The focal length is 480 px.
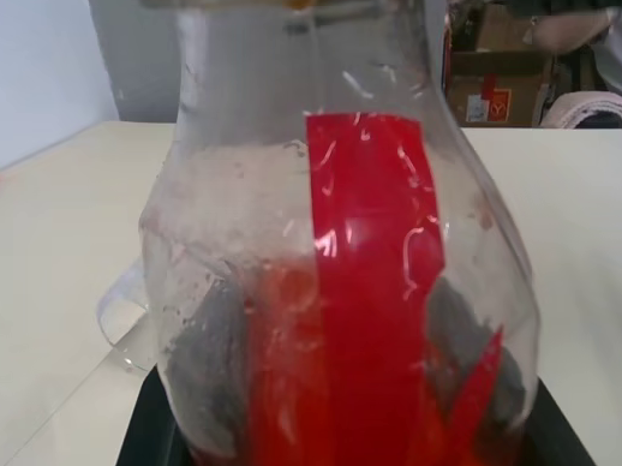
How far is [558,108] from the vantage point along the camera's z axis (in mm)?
941

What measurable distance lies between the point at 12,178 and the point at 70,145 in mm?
125

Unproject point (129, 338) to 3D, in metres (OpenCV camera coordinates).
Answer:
(-0.124, 0.072, 0.315)

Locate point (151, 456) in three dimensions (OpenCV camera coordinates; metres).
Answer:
(-0.021, 0.029, 0.060)

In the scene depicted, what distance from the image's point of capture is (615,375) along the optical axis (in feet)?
0.859

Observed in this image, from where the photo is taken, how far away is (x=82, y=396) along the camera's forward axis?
278 mm

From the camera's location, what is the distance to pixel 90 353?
309 mm

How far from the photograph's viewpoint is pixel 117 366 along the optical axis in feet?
0.972

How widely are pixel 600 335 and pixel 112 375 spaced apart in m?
0.296

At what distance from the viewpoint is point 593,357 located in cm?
27.1

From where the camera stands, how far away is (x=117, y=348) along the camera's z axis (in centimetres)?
30.8

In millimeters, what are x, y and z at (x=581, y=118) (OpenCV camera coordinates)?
(505, -215, 916)

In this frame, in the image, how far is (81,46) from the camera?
793mm

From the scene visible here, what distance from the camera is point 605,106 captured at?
36.37 inches
